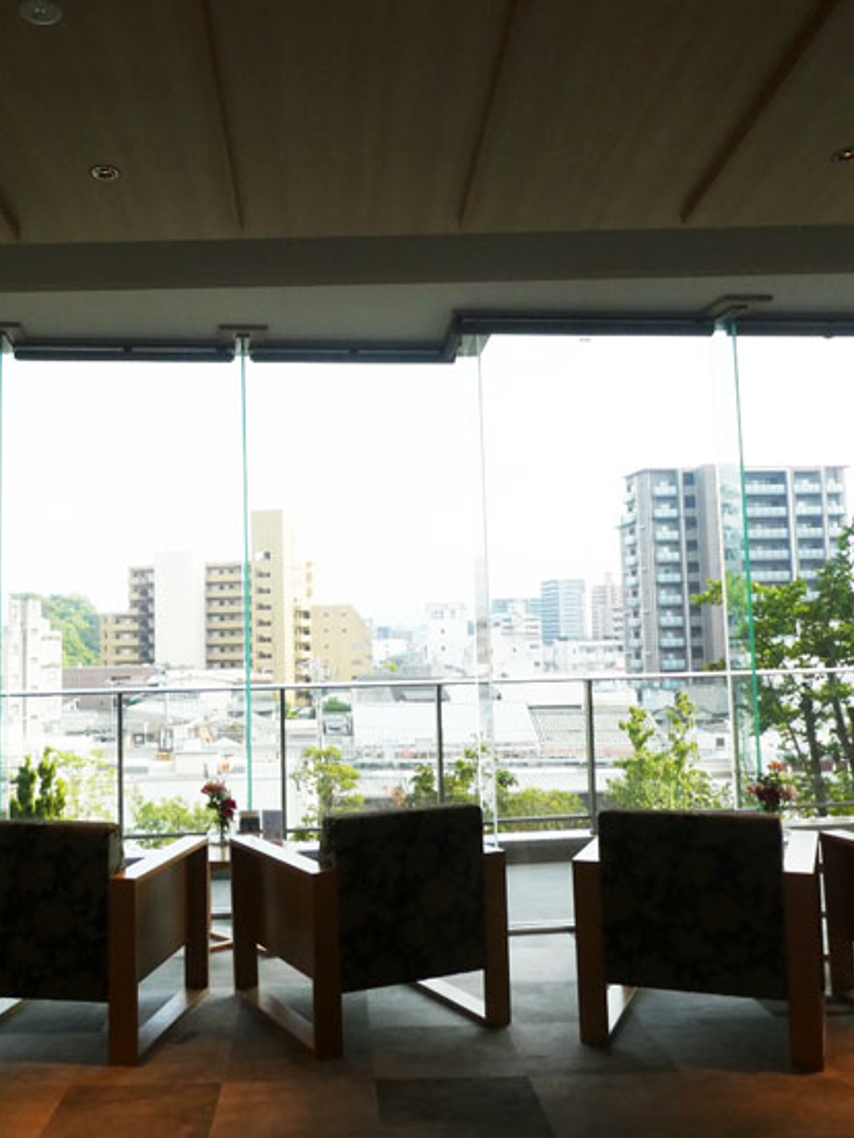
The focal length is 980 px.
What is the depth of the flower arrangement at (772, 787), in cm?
380.7
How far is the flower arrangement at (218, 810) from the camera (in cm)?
412.5
